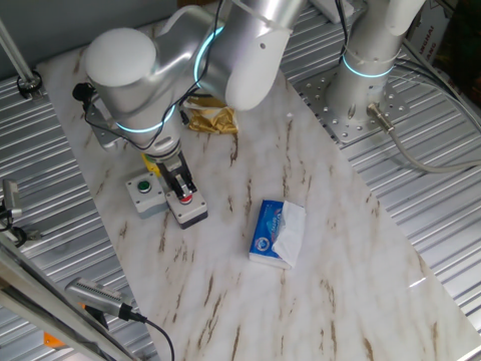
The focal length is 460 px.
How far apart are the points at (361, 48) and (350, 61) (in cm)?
5.7
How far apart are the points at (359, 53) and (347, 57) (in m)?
0.047
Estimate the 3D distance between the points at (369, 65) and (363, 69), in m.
0.019
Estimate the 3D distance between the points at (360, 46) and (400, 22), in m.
0.108
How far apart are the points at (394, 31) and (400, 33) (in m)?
0.027
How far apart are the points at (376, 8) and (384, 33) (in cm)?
6.3
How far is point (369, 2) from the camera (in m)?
0.937
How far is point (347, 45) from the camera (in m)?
1.073
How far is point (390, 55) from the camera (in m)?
1.042
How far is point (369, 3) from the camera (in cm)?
94.0
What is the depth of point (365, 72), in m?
1.082
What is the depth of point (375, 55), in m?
1.032
